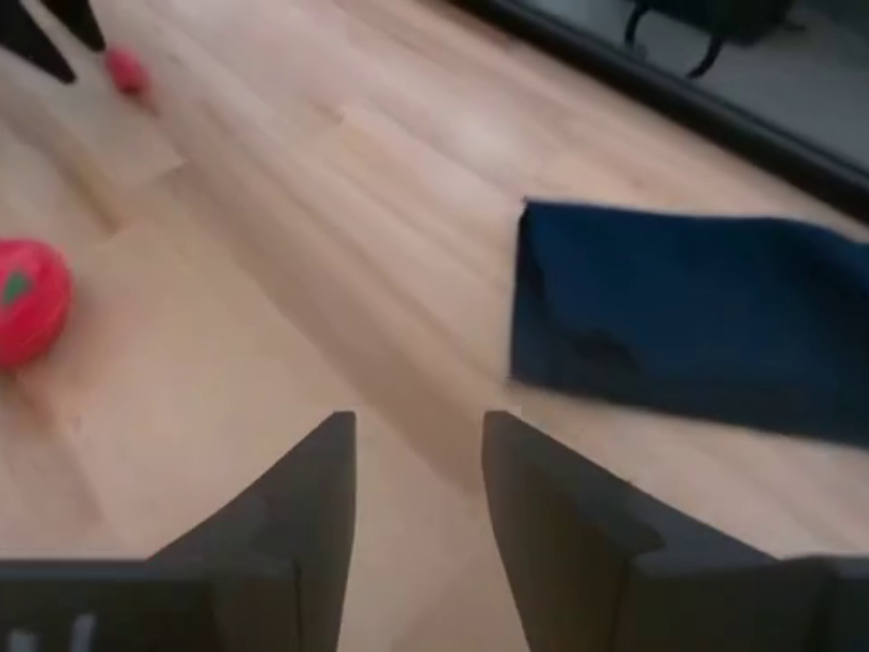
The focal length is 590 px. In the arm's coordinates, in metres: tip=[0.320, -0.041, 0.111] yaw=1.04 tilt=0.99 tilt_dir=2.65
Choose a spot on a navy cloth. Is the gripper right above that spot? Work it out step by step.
Navy cloth: pixel (739, 345)
Going straight down, the gripper lands at: (419, 586)
Gap right in the picture ~ 0.147 m
Gap up in the picture ~ 0.099 m
Picture right, in the arm's axes = (cos(yaw), sin(yaw)) = (cos(1.04), sin(1.04)) = (0.506, 0.862)
Picture up, in the arm's axes = (-sin(yaw), cos(yaw)) = (-0.862, 0.506)
Move = gap right * picture right + gap up * picture up = 0.147 * (0.506, 0.862) + 0.099 * (-0.862, 0.506) = (-0.011, 0.177) m
New position = tip + move = (0.320, -0.041) + (-0.011, 0.177) = (0.309, 0.136) m
Length of the move = sqrt((-0.011)**2 + 0.177**2) = 0.177 m
Lined up (within 0.02 m)? 0.177 >= 0.02, so no
